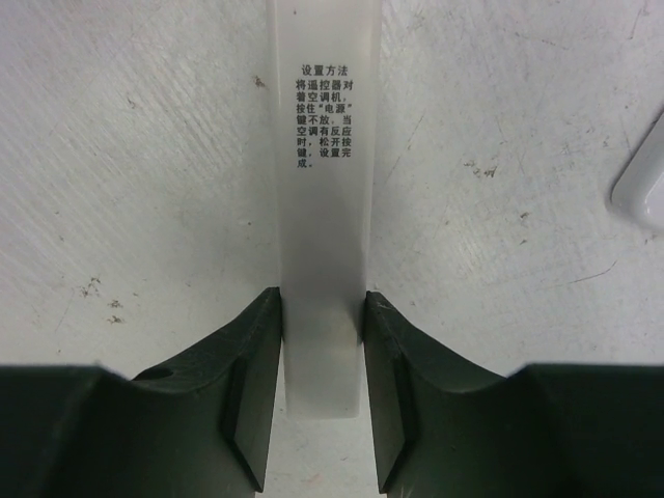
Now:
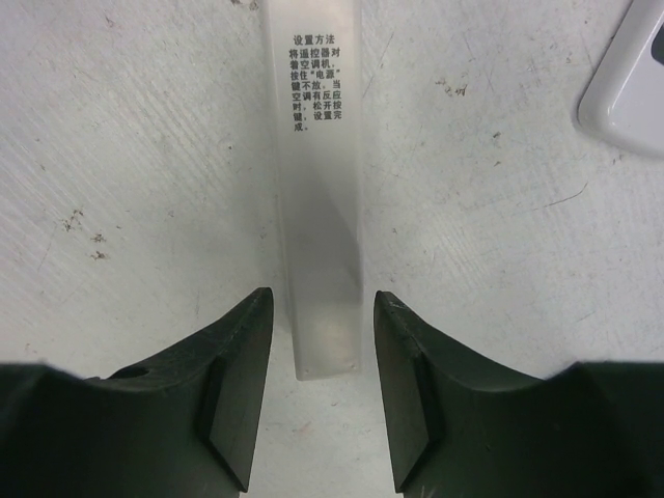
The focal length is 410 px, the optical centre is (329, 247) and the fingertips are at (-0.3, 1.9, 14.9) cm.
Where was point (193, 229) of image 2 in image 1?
[210, 298]
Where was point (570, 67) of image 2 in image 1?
[606, 151]
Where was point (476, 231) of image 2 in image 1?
[497, 305]
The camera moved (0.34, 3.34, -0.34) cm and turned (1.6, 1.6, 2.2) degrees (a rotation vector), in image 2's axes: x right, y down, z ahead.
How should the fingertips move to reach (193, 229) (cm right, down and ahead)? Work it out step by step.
Same point in image 1: (210, 298)
Lens distortion: small
Corrected for the turn = (210, 298) rotated by (-1.6, -1.6, -2.2) degrees = (199, 315)
Shift in y = 315 - 229 = 86 px
Pixels from centre = 315 - 247 = 68 px
Depth = (focal length * move down - pixels from centre * move ahead) / shift = (410 * 3.34 - 68 * (-0.34)) / 86 = (1369.4 - (-23.12)) / 86 = 1392.52 / 86 = 16.2 cm
Right of the camera = (x - centre x) * depth / focal length = (193 - 329) * 16.2 / 410 = -5.4 cm
Down from the camera = (y - centre y) * depth / focal length = (229 - 247) * 16.2 / 410 = -0.7 cm
Offset = (right, down, depth) - fingertips = (-5.4, -0.7, 16.2) - (-0.3, 1.9, 14.9) = (-5.1, -2.6, 1.3) cm
Between the fingers? no
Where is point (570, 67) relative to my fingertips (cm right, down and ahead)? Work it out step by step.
Same point in image 1: (606, 151)
Lens distortion: small
Corrected for the turn = (606, 151) rotated by (-1.6, -1.6, -2.2) degrees = (584, 155)
Shift in y = 155 - 67 = 88 px
Pixels from centre = 155 - 247 = -92 px
Depth = (focal length * move down - pixels from centre * move ahead) / shift = (410 * 3.34 - (-92) * (-0.34)) / 88 = (1369.4 - 31.28) / 88 = 1338.12 / 88 = 15.2 cm
Right of the camera = (x - centre x) * depth / focal length = (570 - 329) * 15.2 / 410 = 8.9 cm
Down from the camera = (y - centre y) * depth / focal length = (67 - 247) * 15.2 / 410 = -6.7 cm
Offset = (right, down, depth) - fingertips = (8.9, -6.7, 15.2) - (-0.3, 1.9, 14.9) = (9.2, -8.6, 0.3) cm
Between the fingers? no
